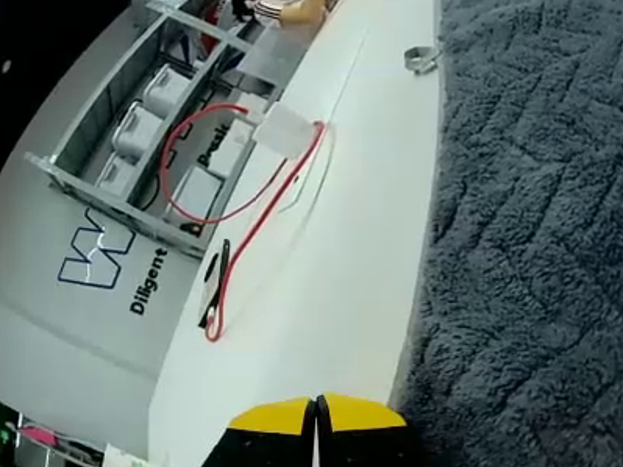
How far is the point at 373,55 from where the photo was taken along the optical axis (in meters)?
0.310

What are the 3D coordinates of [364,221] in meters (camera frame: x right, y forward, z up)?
(0.028, 0.173, 0.007)

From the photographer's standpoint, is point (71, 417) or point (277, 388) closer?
point (277, 388)

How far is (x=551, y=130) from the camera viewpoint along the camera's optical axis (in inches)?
3.17

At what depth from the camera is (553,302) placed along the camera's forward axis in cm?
6.2

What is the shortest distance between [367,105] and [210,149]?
2.592m

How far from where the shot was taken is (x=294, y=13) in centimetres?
117.5

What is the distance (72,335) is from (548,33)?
8.680 ft

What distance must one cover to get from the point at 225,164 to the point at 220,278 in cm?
188.7

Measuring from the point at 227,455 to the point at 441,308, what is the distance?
0.075 metres

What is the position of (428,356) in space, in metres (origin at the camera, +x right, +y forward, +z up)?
(0.036, 0.091, -0.037)

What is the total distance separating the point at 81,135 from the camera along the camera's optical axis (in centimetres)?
174.6

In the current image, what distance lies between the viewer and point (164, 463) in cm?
33.9

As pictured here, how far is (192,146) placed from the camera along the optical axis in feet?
8.351

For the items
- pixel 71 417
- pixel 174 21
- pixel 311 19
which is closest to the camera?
pixel 311 19

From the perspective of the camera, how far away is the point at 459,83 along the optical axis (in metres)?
0.140

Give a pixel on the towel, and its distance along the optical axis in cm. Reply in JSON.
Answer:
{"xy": [586, 221], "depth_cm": 6.1}

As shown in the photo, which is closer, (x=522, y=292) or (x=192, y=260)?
(x=522, y=292)

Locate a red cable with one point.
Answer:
[264, 214]

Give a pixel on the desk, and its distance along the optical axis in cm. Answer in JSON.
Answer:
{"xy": [320, 283], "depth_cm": 18.6}
